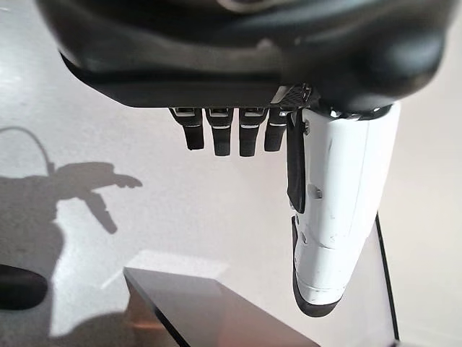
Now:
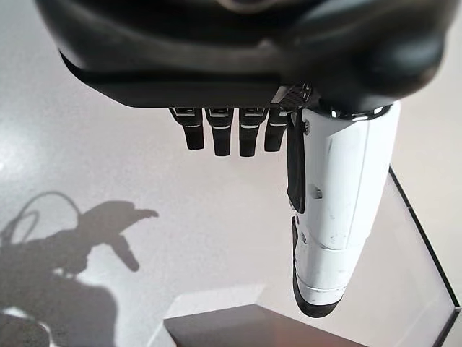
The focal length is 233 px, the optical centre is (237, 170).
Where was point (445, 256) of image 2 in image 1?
[400, 291]
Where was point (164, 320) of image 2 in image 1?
[125, 268]
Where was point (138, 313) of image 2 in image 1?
[102, 254]
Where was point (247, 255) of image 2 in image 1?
[220, 233]
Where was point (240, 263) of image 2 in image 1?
[211, 238]
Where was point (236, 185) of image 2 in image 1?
[228, 165]
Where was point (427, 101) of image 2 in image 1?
[429, 142]
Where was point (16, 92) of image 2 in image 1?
out of view
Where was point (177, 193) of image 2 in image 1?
[169, 154]
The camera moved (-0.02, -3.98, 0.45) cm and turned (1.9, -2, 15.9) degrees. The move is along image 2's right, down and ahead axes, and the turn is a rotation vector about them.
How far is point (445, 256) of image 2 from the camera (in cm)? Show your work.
Same point in image 1: (400, 291)
Lens distortion: small
Corrected for the turn = (400, 291) rotated by (-1.9, 2, -15.9) degrees = (444, 251)
Shift in y = 251 - 256 = -5 px, too small to triangulate
Depth by eye ≈ 174.7 cm
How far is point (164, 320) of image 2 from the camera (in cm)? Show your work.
Same point in image 1: (125, 268)
Lens distortion: small
Corrected for the turn = (125, 268) rotated by (-1.9, 2, -15.9) degrees = (165, 302)
Shift in y = 302 - 320 = -18 px
Pixels from centre = 302 - 170 = 132 px
Depth = (focal length * move down - pixels from centre * move ahead) / shift = (233 * (-3.98) - 132 * 0.45) / (-18) = (-927.34 - 59.4) / (-18) = -986.74 / (-18) = 54.8 cm
